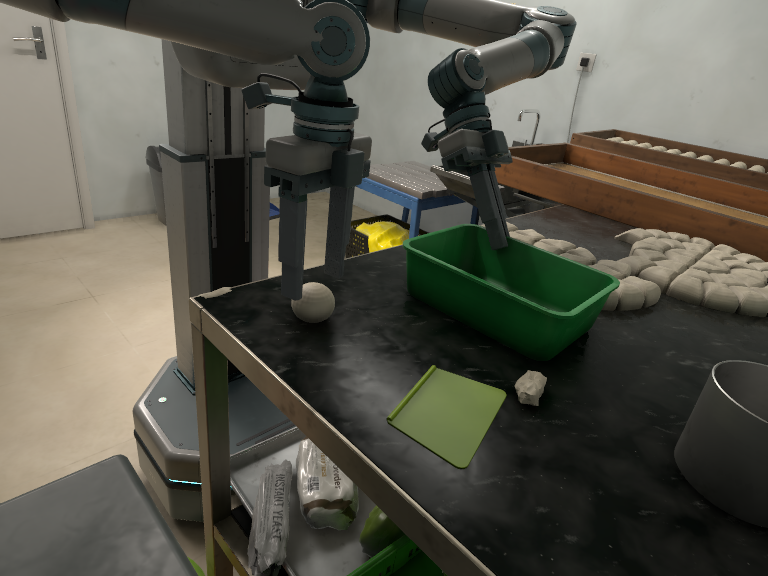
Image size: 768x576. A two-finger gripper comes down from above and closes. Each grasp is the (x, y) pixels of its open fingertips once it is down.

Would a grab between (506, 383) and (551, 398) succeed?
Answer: Yes

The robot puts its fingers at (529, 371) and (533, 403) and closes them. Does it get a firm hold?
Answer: No

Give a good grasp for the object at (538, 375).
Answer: [[505, 383], [551, 401]]

